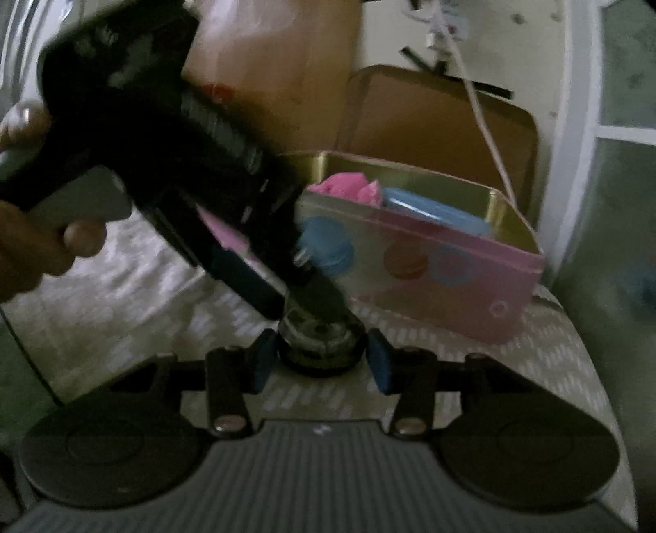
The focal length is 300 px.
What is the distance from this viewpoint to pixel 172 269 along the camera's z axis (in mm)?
218

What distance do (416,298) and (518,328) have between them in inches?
3.75

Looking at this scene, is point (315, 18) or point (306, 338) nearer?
point (306, 338)

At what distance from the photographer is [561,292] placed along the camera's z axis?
0.427 metres

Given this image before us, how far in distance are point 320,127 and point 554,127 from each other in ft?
1.534

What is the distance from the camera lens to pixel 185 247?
0.169 meters

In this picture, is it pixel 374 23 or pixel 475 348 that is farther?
pixel 374 23

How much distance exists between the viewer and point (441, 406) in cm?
13.5

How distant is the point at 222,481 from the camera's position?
39 millimetres

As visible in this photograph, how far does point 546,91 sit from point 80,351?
0.731 meters

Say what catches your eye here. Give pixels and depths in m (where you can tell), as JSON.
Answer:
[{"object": "white cable", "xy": [480, 115]}, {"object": "brown cardboard box", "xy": [443, 115], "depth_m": 0.456}]

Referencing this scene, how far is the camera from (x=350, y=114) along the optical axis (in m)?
0.520

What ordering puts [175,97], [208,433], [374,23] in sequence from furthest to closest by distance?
[374,23], [175,97], [208,433]

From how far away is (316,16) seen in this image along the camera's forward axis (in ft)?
1.509

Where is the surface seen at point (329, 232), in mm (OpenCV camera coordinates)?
(6, -20, 211)

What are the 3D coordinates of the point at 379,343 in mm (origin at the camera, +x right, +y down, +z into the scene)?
(22, 32, 115)

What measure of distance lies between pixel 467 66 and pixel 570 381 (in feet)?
1.762

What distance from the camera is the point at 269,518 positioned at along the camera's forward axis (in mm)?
33
